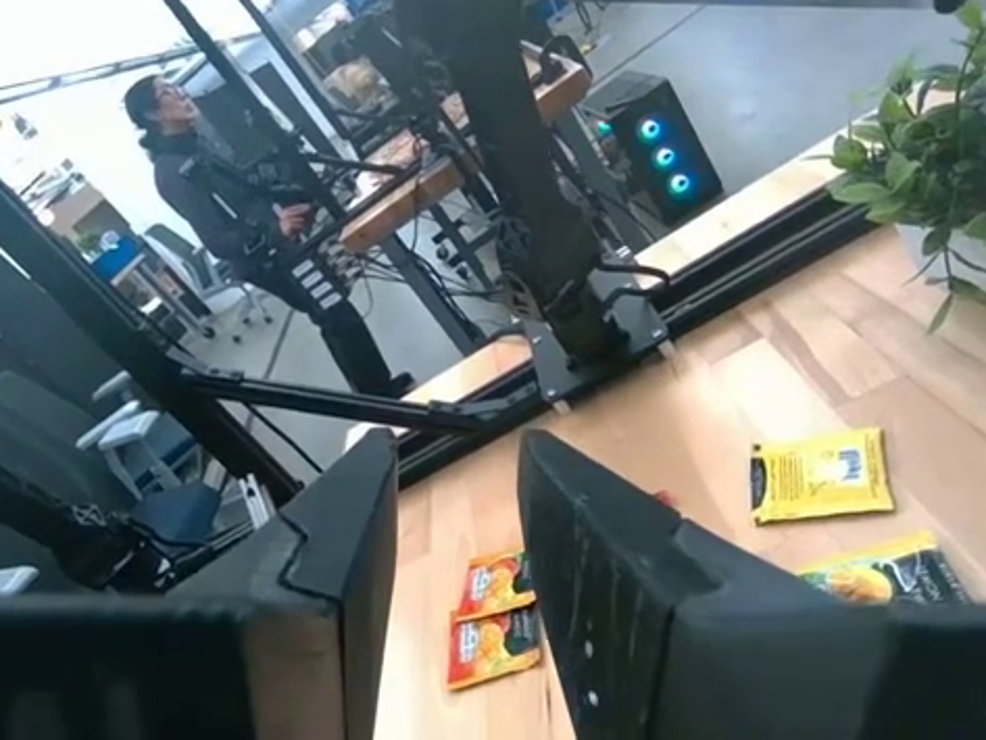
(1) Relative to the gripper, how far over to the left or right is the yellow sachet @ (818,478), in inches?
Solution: Should be 9.8 in right.
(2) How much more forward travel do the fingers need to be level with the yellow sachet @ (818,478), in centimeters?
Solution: Something like 26.8 cm.
